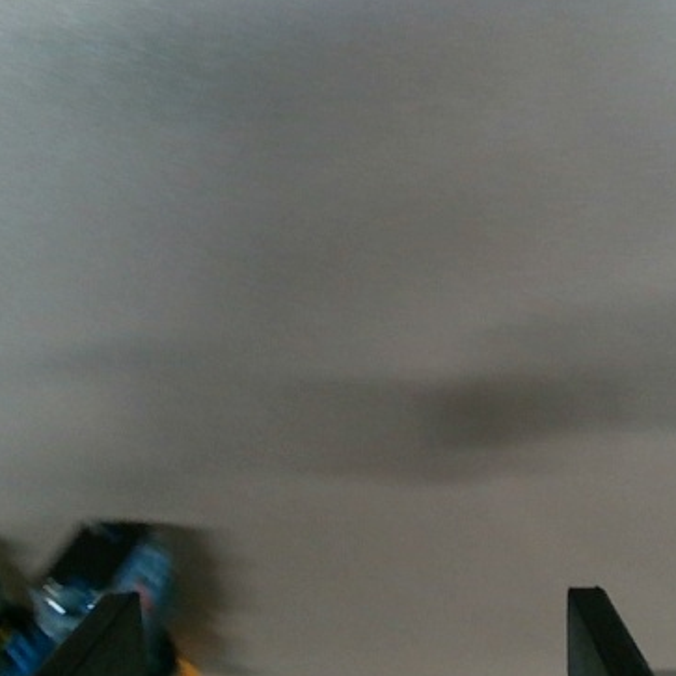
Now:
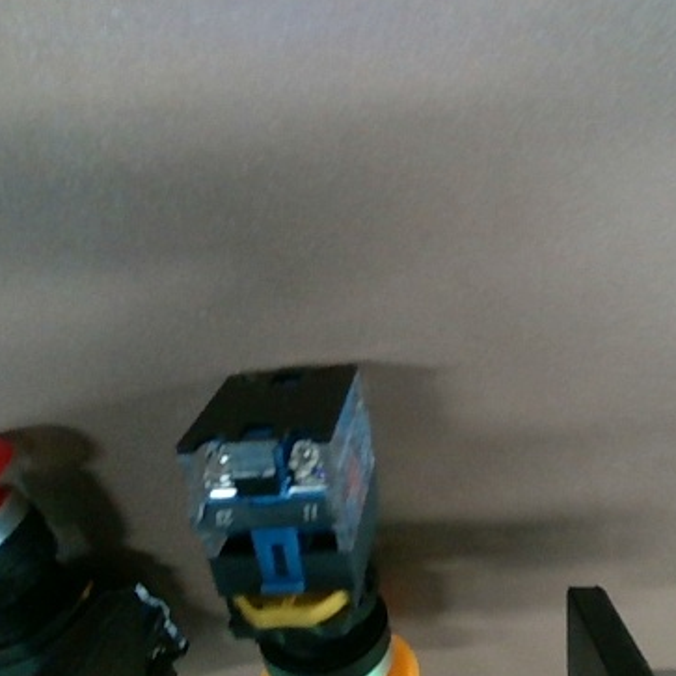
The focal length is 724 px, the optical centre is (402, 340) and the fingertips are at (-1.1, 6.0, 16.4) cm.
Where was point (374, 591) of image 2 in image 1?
[167, 641]
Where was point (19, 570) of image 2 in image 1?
out of view
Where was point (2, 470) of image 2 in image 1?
out of view
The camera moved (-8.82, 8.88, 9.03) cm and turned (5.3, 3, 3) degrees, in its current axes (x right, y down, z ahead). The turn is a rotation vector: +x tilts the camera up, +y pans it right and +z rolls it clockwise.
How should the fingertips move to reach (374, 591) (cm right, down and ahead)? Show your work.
In image 1: (167, 641)
Lens distortion: small
Corrected for the turn = (167, 641) rotated by (-5.3, -3, -3) degrees = (131, 744)
Parallax in x = 131 − 374 = -243 px
Pixels from centre = 131 − 402 = -271 px
Depth = (focal length × move right − pixels from centre × move ahead) ÷ parallax = (724 × (-8.82) − (-271) × 9.03) ÷ (-243) = (-6385.68 − (-2447.13)) ÷ (-243) = -3938.55 ÷ (-243) = 16.2 cm
Right of the camera = (x − centre x) × depth ÷ focal length = (374 − 402) × 16.2 ÷ 724 = -0.6 cm
Down from the camera = (y − centre y) × depth ÷ focal length = (591 − 340) × 16.2 ÷ 724 = 5.6 cm
From the fingertips = (right, down, depth) − fingertips = (-0.6, 5.6, 16.2) − (-1.1, 6.0, 16.4) = (0.5, -0.4, -0.2) cm
Between the fingers? yes
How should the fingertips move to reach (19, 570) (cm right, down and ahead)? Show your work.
In image 1: out of view, so can't triangulate
Estimated depth ≈ 15.7 cm
Right of the camera = (x − centre x) × depth ÷ focal length = (19 − 402) × 15.7 ÷ 724 = -8.3 cm
Down from the camera = (y − centre y) × depth ÷ focal length = (570 − 340) × 15.7 ÷ 724 = 5.0 cm
From the fingertips = (right, down, depth) − fingertips = (-8.3, 5.0, 15.7) − (-1.1, 6.0, 16.4) = (-7.2, -1.0, -0.7) cm
Between the fingers? no
